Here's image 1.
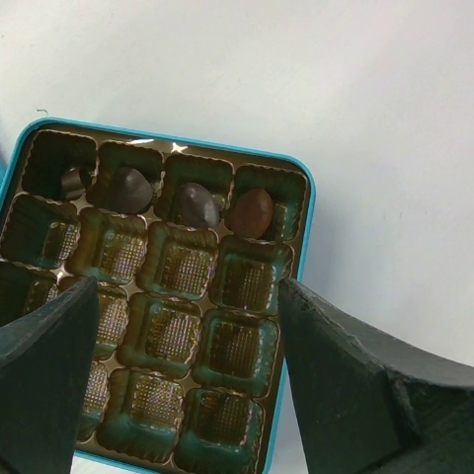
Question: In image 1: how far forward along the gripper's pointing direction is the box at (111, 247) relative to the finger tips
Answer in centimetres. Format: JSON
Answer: {"estimate_cm": 8.8}

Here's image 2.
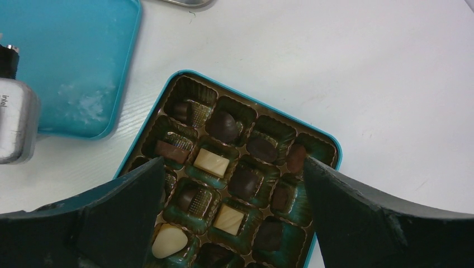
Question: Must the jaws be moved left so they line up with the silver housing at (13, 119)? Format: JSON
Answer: {"estimate": true}

